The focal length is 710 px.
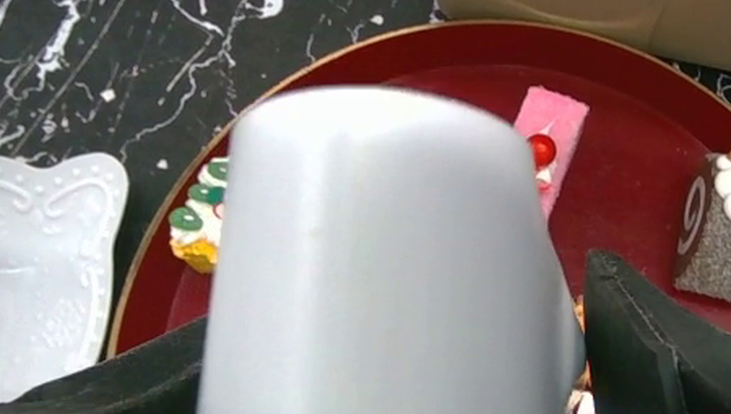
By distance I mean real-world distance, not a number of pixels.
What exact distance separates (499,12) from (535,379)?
0.875 feet

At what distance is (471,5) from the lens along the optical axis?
330 millimetres

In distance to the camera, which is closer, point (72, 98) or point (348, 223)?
point (348, 223)

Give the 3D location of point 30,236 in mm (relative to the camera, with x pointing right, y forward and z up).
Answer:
(-144, 340, -12)

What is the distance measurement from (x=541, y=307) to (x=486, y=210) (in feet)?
0.062

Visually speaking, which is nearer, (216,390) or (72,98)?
(216,390)

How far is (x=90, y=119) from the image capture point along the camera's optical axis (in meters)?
0.366

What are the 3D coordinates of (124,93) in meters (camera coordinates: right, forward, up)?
(-0.115, 0.369, 0.056)

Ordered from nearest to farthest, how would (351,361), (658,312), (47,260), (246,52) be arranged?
1. (351,361)
2. (658,312)
3. (47,260)
4. (246,52)

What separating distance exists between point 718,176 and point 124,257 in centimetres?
25.9

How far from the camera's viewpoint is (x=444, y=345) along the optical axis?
7.9cm

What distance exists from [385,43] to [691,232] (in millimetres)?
162

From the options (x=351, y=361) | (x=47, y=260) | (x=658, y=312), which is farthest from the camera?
(x=47, y=260)

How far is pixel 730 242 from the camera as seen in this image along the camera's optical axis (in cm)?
25.4

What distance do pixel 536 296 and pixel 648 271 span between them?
0.750ft

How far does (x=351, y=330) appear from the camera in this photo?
77mm

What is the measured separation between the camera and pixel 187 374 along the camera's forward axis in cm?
8.7

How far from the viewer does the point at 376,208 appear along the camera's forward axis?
0.080m

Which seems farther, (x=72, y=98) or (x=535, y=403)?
(x=72, y=98)

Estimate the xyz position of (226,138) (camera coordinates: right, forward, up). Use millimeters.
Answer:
(-59, 322, 30)

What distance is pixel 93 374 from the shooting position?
0.293ft

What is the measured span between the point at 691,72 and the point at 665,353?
0.289m

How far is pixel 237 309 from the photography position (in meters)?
0.082
